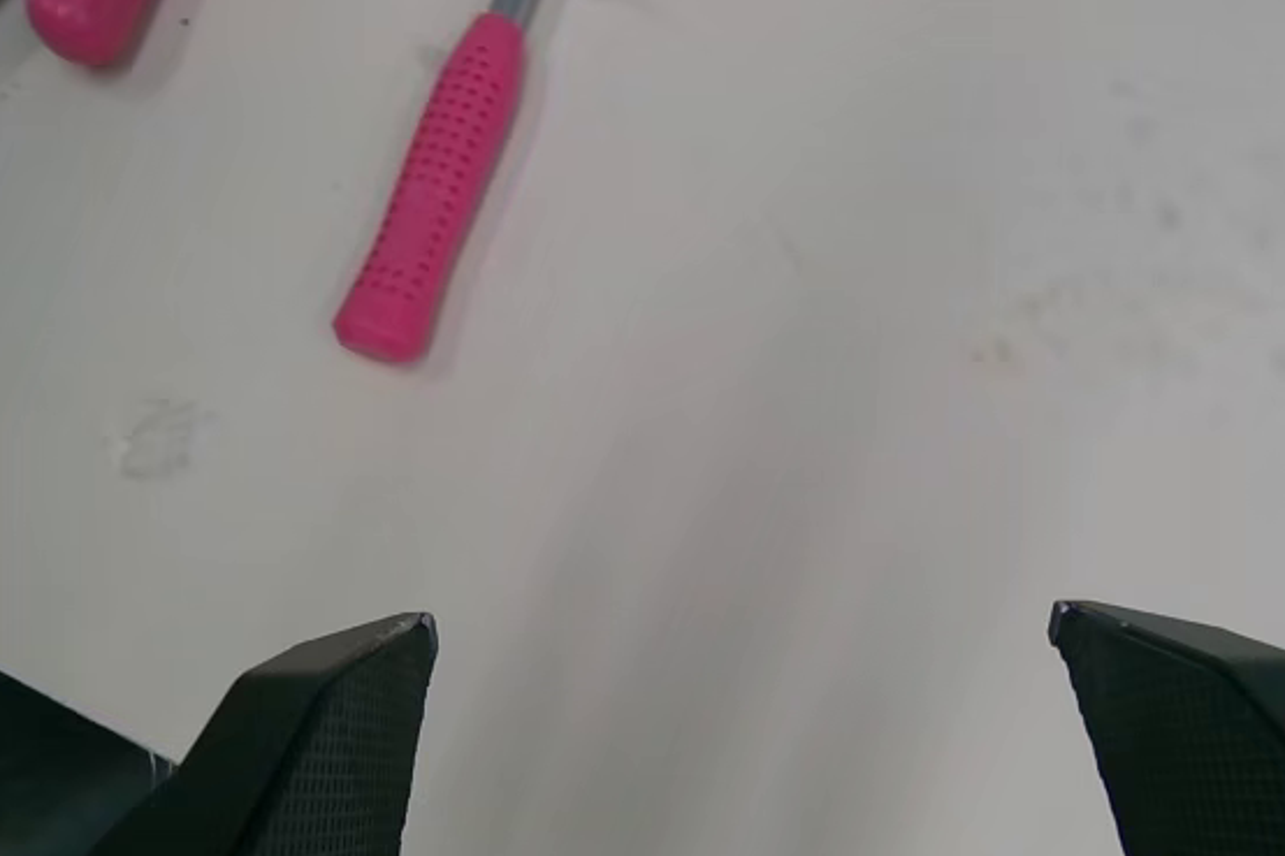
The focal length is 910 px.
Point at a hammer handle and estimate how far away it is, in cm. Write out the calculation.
Pixel: (432, 200)
Endpoints: (401, 171), (478, 203)
Span in pixels = sqrt((478 - 401)**2 + (203 - 171)**2) = 83 px
Real span ~ 2.2 cm
Depth = focal length * real span / span in pixels = 910 * 2.2 / 83 = 24.1 cm
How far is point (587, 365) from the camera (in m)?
0.246
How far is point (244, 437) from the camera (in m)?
0.239
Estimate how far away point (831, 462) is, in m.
0.242
